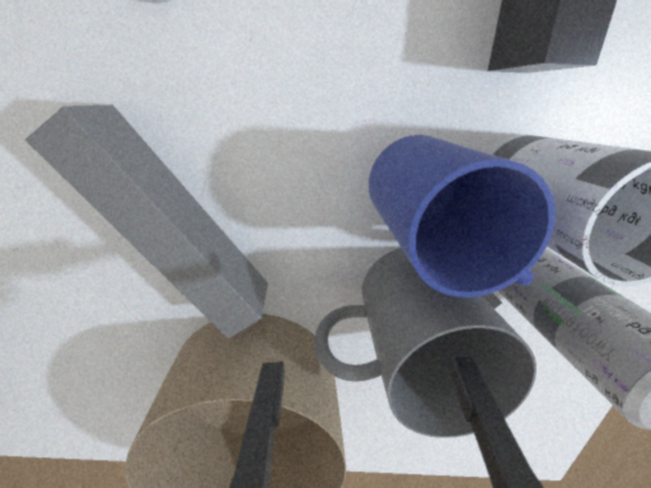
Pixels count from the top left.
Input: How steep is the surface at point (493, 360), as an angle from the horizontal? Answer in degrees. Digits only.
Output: 89
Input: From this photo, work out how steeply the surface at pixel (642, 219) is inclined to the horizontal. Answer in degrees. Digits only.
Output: 89
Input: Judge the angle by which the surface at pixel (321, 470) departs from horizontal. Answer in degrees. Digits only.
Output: 90
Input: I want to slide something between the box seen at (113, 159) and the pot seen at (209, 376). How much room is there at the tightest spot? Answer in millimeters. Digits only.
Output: 13
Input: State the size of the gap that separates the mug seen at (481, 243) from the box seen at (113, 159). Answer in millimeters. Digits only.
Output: 107
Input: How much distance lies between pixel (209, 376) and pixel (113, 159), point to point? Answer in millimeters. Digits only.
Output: 147
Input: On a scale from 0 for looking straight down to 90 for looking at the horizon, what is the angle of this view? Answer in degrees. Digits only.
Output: 24
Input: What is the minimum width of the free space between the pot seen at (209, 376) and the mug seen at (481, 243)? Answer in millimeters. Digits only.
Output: 120
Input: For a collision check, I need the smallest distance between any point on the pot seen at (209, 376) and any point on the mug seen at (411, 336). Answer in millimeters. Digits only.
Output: 26
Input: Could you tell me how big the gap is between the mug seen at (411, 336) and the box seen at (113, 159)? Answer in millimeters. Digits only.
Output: 40
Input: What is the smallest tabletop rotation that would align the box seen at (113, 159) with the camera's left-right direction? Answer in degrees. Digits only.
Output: 56
